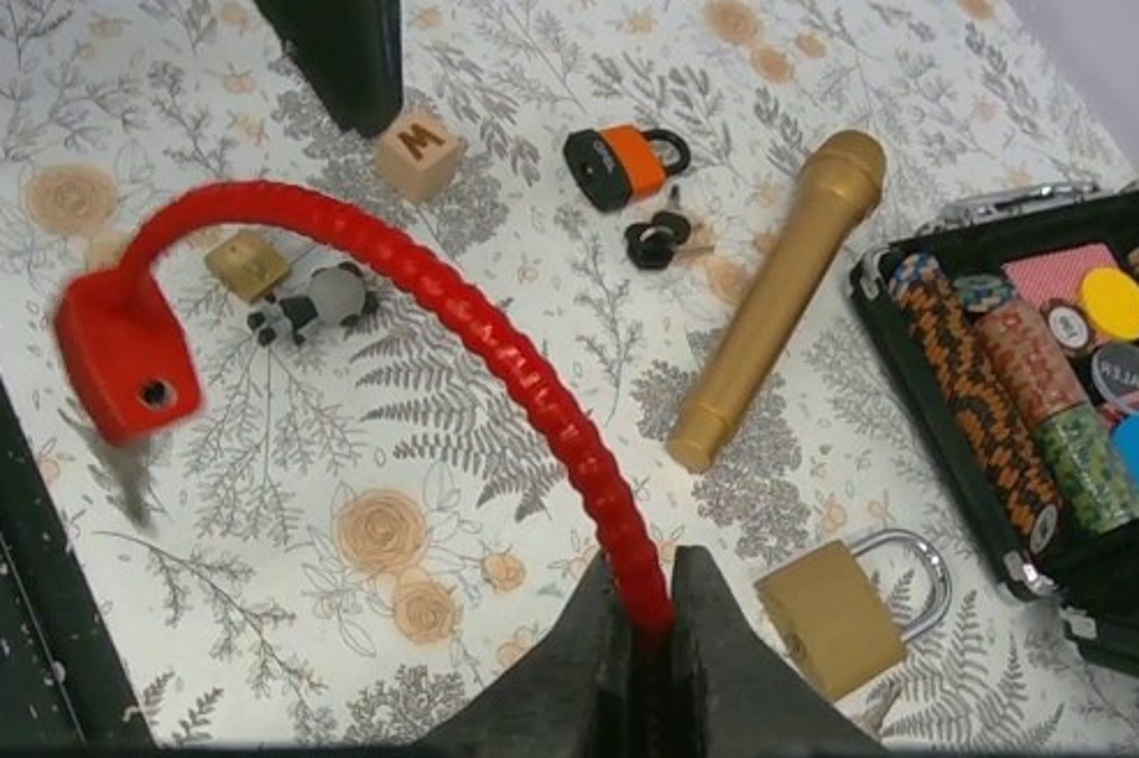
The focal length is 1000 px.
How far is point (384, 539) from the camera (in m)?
0.443
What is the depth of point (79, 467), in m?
0.416
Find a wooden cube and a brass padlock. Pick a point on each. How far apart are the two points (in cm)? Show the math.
Wooden cube: at (421, 149), depth ≈ 49.7 cm
Brass padlock: at (830, 613), depth ≈ 47.8 cm
Gap in the image plane ≈ 30.3 cm
Depth gap = 49.7 − 47.8 = 1.9 cm
Total distance = √(gap in the image plane² + depth gap²) = √(30.3² + 1.9²) = 30.4 cm
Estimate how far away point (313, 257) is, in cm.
48.5
